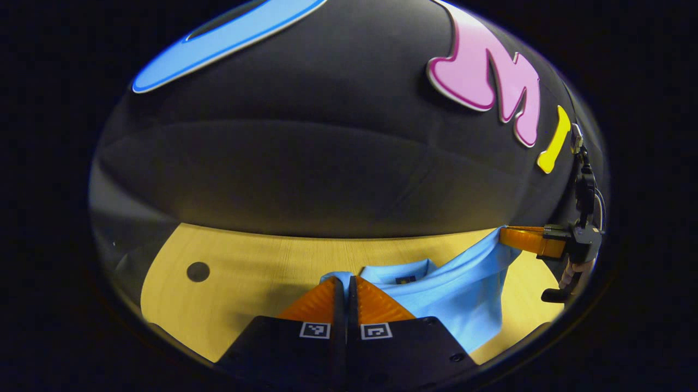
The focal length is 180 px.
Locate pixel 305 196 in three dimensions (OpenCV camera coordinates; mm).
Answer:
(-60, -5, 216)

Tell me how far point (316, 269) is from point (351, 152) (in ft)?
0.704

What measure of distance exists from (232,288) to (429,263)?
1.183 ft

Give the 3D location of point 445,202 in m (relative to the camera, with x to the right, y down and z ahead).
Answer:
(0.155, 0.005, 0.266)

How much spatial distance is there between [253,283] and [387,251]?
25.3cm

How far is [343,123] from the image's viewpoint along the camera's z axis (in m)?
0.145

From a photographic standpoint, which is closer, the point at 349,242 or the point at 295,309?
the point at 295,309

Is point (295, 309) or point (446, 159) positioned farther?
point (446, 159)

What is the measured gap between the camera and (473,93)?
0.122m

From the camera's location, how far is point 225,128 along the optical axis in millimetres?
122

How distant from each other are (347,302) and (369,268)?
207 millimetres

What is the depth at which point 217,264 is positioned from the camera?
8.55 inches

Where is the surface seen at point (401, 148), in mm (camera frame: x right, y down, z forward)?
(51, -62, 175)

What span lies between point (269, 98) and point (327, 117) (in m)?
0.056

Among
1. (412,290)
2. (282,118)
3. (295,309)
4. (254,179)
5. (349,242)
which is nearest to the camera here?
(295,309)

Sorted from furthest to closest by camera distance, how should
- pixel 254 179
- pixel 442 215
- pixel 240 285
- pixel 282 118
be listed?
1. pixel 442 215
2. pixel 240 285
3. pixel 254 179
4. pixel 282 118

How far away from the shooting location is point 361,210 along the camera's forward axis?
25.4 centimetres

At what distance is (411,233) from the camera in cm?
35.3

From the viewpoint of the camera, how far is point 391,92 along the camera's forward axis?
0.413 feet

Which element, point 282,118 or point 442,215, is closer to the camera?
point 282,118

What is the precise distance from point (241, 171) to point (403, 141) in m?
0.179

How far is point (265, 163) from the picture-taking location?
0.166 meters

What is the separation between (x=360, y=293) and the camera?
10.5cm
